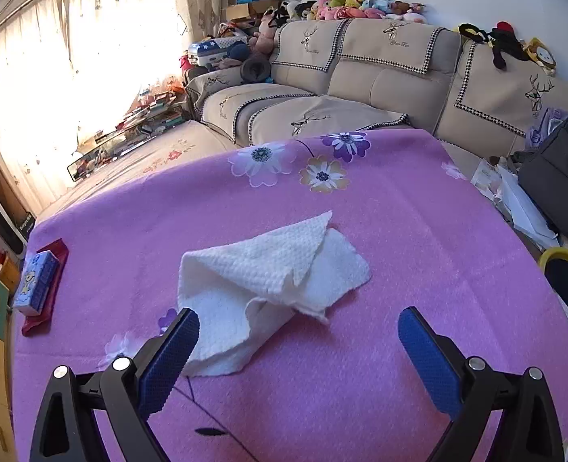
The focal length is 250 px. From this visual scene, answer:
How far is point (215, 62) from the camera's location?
1.638 meters

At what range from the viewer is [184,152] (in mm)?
1547

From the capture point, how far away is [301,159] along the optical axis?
0.868ft

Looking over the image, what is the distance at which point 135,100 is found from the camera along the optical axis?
193.7 cm

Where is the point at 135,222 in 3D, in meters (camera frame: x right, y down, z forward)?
(-0.163, -0.011, 0.239)

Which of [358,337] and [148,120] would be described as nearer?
[358,337]

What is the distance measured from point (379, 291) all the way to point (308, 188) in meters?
0.129

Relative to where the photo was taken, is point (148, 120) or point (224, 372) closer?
point (224, 372)

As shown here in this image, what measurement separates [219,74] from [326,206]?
6.202 ft

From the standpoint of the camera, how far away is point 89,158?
5.617 feet

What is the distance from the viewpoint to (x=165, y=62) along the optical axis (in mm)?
1882

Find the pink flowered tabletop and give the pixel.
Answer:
[379, 260]

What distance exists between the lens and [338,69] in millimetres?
1246

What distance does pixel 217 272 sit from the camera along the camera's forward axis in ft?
0.472

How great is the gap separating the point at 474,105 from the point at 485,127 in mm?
112

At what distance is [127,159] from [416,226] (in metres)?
2.148

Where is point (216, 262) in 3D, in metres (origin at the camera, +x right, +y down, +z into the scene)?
(-0.040, 0.018, 0.141)

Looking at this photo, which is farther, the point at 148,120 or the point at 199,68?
the point at 148,120
